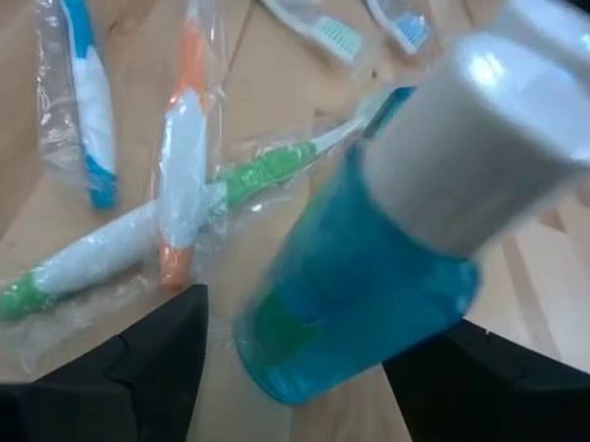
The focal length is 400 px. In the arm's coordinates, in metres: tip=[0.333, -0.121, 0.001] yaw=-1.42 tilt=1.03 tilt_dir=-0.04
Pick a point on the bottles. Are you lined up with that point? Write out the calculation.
Bottles: pixel (354, 270)
Where the gripper would land if lowered straight down: (295, 294)
Error right in the image ≈ -0.008 m (as if seen from straight overhead; perspective puts the point's pixel right of the landing spot)
Error up in the image ≈ -0.019 m (as if seen from straight overhead; perspective puts the point's pixel above the landing spot)
Image right, in the arm's axes = (cos(yaw), sin(yaw)) = (cos(-1.42), sin(-1.42)) = (0.150, -0.989)
Image up, in the arm's axes = (-sin(yaw), cos(yaw)) = (0.989, 0.150)
Move = error right * image right + error up * image up = -0.008 * (0.150, -0.989) + (-0.019) * (0.989, 0.150) = (-0.020, 0.005) m
Target = tip + move = (0.333, -0.121) + (-0.020, 0.005) = (0.313, -0.116) m
Distance to move = sqrt((-0.020)^2 + 0.005^2) = 0.021 m
Lined up (within 0.02 m)? 0.021 >= 0.02, so no
